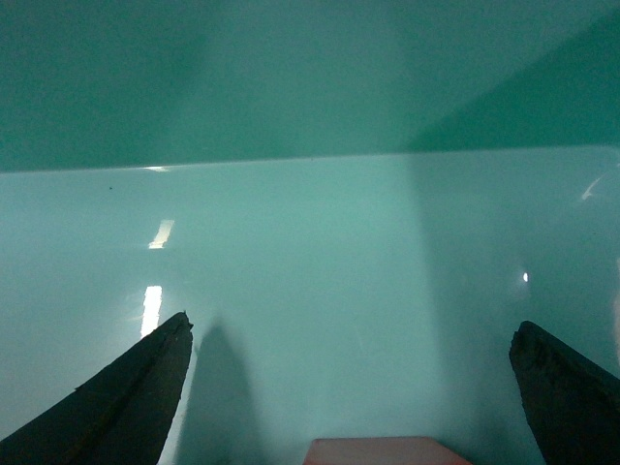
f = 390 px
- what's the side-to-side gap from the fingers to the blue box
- left by 1.1cm
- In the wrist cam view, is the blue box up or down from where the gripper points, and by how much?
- up by 5.5cm
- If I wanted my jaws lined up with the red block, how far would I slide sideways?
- right by 0.6cm
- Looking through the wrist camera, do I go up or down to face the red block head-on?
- down
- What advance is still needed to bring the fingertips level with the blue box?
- ~2.8cm
